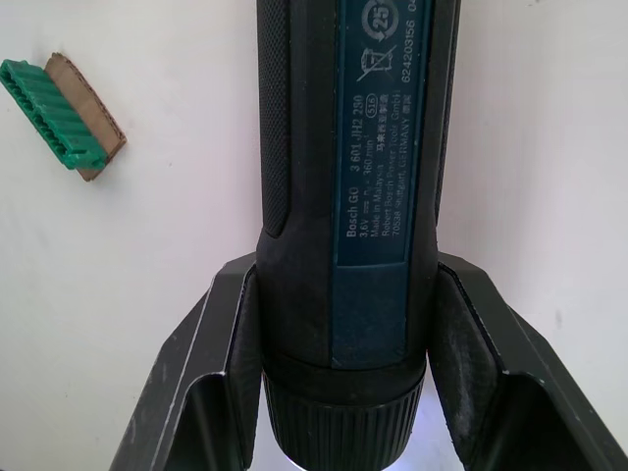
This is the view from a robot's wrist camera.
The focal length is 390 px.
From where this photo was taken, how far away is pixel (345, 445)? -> 8.0 centimeters
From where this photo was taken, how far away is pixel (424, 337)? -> 8.2 centimeters
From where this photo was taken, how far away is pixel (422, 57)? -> 6.2 centimeters
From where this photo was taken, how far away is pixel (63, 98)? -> 14.5 centimeters
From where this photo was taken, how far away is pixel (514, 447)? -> 6.1 centimeters
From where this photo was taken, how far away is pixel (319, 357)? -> 7.6 centimeters
